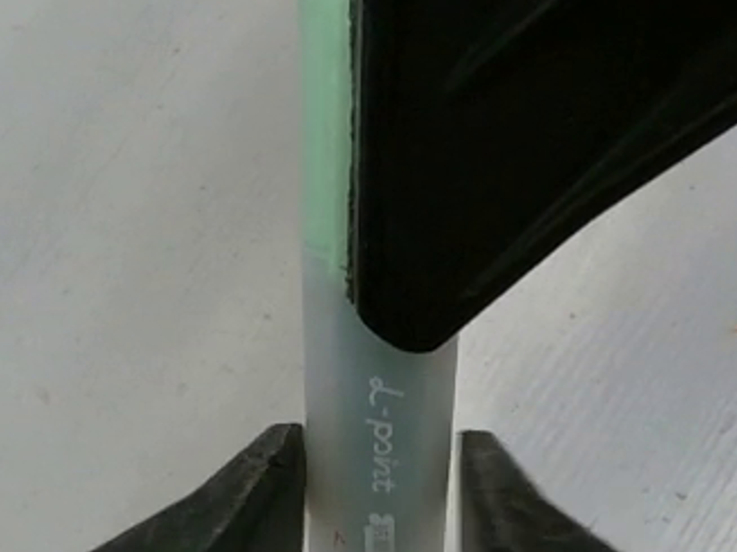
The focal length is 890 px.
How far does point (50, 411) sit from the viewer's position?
330 millimetres

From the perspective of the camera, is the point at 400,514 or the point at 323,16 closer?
the point at 323,16

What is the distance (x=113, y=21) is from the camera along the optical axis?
1.242 ft

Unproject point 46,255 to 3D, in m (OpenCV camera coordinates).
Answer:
(-0.124, -0.007, 0.350)

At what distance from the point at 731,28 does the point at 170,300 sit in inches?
10.40

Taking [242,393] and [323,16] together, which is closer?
[323,16]

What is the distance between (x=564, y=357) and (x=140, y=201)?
0.566 feet

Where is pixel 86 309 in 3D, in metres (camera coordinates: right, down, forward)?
(-0.106, 0.013, 0.340)

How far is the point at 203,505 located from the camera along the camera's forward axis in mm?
105

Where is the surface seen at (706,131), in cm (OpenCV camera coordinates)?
(3.9, -1.7, 10.3)

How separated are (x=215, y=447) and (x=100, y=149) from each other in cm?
13.0

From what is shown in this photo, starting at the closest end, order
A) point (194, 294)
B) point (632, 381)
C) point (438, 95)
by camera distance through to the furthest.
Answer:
1. point (438, 95)
2. point (632, 381)
3. point (194, 294)

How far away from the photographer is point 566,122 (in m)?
0.107

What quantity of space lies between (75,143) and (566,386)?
0.215 meters

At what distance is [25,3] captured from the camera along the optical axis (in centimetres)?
38.8

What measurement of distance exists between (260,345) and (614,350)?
0.127 meters

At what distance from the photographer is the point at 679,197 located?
0.319 meters

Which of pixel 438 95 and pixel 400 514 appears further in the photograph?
pixel 400 514

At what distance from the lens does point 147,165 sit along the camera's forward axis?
1.166ft

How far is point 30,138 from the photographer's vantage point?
0.367 meters

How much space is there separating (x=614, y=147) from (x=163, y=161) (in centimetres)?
27.2

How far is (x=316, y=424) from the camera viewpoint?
141 millimetres

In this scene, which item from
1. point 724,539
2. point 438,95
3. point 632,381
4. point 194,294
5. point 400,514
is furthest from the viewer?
point 194,294
